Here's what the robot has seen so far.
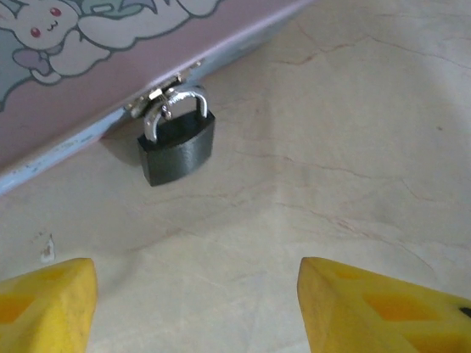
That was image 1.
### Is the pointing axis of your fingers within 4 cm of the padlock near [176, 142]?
yes

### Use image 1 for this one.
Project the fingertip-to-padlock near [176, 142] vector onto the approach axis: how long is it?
roughly 4.7 cm

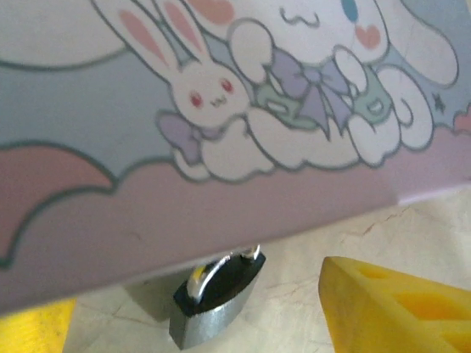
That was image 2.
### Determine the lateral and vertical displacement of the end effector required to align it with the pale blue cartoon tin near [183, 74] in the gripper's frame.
left by 0.2 cm; up by 6.1 cm

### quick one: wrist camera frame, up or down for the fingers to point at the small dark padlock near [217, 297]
down

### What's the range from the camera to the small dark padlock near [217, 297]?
roughly 10.4 cm

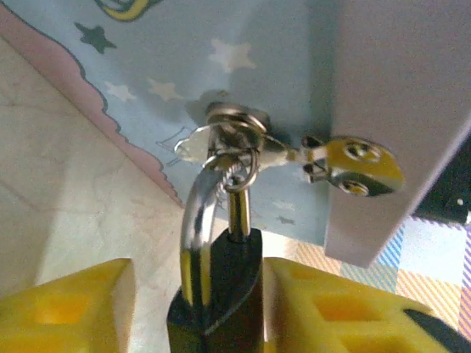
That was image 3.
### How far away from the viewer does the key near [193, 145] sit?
roughly 7.6 cm

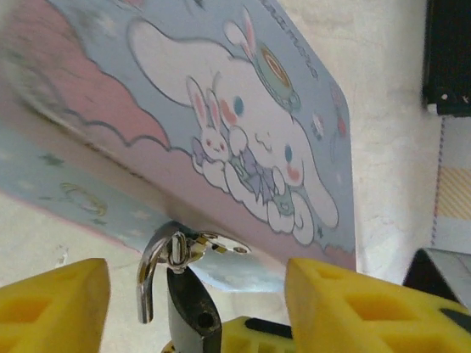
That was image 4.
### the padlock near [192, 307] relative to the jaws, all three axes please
left by 0.2 cm; down by 2.6 cm; forward by 1.1 cm

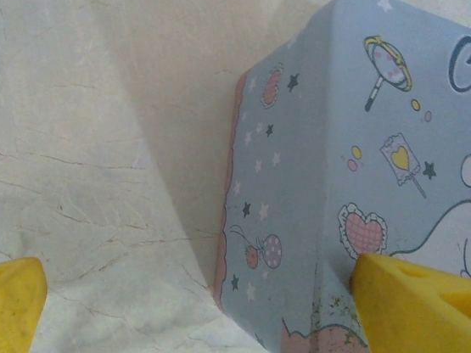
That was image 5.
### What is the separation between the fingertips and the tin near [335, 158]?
roughly 5.1 cm

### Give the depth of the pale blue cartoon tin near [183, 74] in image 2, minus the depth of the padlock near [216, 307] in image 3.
-2.6 cm

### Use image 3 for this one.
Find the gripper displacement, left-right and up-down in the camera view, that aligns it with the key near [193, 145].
left by 0.1 cm; up by 4.0 cm

